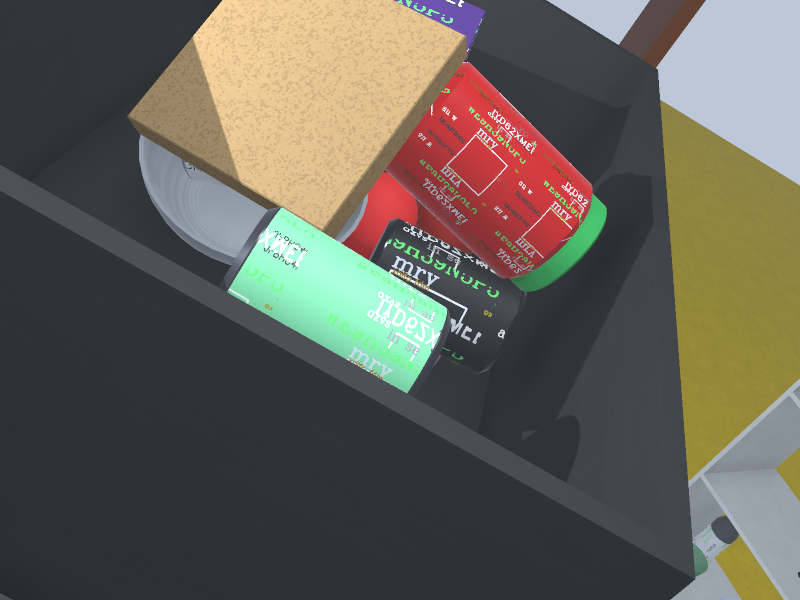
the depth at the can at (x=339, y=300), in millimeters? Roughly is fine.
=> about 451 mm
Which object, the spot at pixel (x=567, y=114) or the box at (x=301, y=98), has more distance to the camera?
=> the spot at pixel (x=567, y=114)
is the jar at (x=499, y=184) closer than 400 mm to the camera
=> no
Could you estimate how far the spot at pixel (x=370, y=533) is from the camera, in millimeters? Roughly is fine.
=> about 373 mm
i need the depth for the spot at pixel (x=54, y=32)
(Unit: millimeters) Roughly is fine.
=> about 564 mm
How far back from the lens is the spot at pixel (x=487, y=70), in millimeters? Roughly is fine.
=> about 866 mm
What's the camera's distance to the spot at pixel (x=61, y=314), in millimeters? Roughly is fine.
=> about 346 mm
